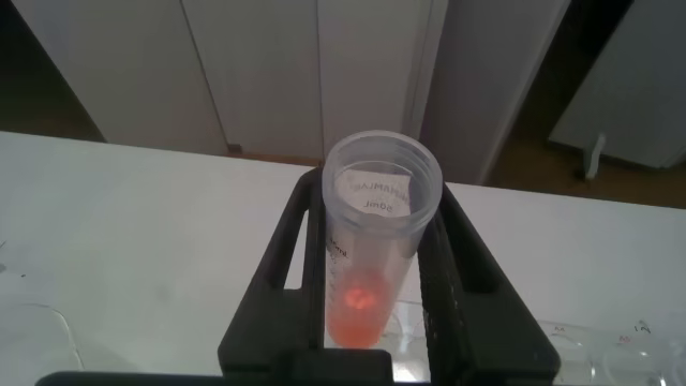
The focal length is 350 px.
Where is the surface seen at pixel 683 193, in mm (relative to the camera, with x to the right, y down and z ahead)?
(1272, -12, 1277)

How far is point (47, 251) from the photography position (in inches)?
12.25

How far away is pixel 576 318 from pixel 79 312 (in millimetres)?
405

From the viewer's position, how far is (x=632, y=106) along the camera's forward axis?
1156 millimetres

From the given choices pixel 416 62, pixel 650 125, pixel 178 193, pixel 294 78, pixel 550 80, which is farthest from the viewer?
pixel 550 80

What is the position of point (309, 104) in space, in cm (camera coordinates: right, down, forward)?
(-9.9, -29.2, 110.5)

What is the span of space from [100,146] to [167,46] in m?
0.833

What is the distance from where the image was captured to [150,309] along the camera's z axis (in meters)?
0.280

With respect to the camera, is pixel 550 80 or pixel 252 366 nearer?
pixel 252 366

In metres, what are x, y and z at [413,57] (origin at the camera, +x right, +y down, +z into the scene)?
(0.152, -0.291, 0.724)

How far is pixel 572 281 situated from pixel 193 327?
32.4cm

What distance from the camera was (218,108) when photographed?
1263 mm

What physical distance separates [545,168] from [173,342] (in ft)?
4.752

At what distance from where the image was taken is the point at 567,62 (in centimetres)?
179.5

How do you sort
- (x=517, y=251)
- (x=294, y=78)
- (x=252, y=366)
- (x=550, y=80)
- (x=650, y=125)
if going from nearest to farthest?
(x=252, y=366) → (x=517, y=251) → (x=294, y=78) → (x=650, y=125) → (x=550, y=80)

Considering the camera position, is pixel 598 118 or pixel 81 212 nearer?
pixel 81 212

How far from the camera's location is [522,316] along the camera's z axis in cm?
7.2

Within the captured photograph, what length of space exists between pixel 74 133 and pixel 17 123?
292mm

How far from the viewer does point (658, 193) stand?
127.7 centimetres

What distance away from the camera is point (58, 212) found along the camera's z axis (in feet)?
1.107

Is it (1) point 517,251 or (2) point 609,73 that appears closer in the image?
(1) point 517,251

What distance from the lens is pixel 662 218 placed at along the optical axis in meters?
0.346

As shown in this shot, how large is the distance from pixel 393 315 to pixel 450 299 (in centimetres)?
21.5
